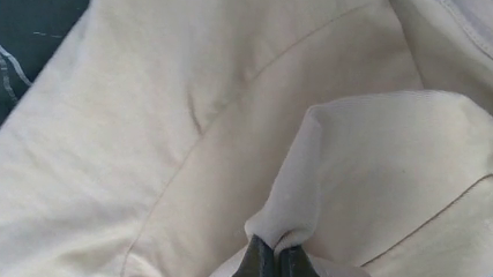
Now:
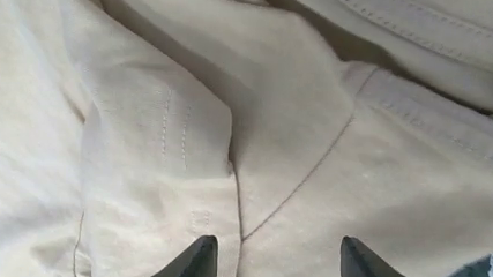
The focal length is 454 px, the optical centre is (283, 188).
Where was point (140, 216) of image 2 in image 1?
hidden
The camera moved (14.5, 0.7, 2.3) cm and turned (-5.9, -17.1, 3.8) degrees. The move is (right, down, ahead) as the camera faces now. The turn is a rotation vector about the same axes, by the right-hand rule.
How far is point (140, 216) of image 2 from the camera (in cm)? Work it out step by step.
Same point in image 1: hidden, so can't triangulate
Depth ≈ 21.6 cm
